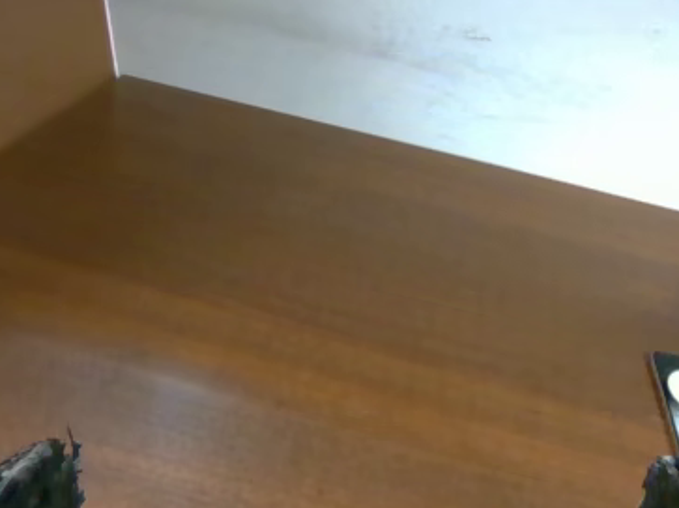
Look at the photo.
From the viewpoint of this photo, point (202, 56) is 0.894 meters away.
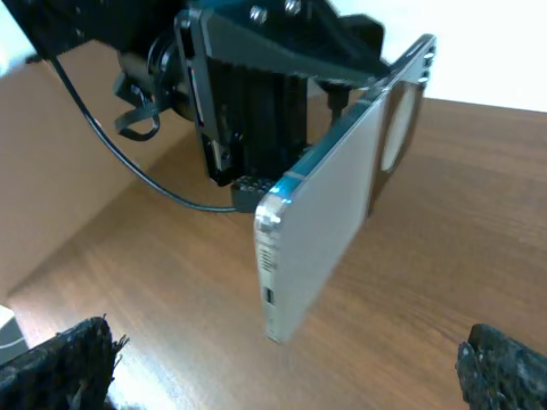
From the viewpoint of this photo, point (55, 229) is 0.839 meters away.
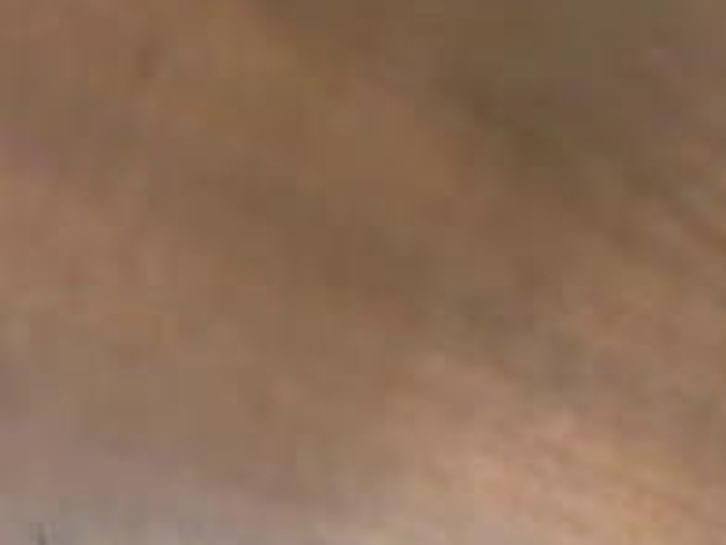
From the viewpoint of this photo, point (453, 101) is 0.283 meters away.
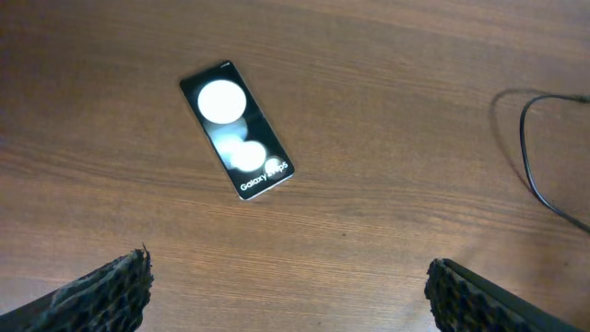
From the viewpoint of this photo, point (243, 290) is 0.317 meters away.
